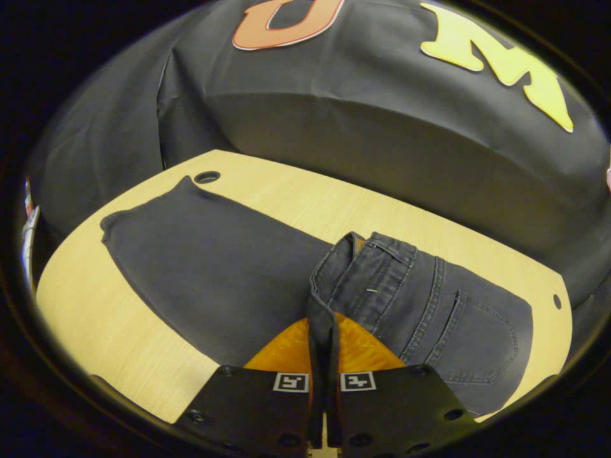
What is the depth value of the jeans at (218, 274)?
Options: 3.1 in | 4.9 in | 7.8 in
7.8 in

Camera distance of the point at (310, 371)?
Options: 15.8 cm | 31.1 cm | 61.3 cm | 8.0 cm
8.0 cm

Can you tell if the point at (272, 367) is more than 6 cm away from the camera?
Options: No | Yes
Yes

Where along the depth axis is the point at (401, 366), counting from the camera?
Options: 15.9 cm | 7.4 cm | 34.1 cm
7.4 cm

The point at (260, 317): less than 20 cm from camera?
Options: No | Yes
Yes

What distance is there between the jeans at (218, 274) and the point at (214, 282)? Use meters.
0.011 m

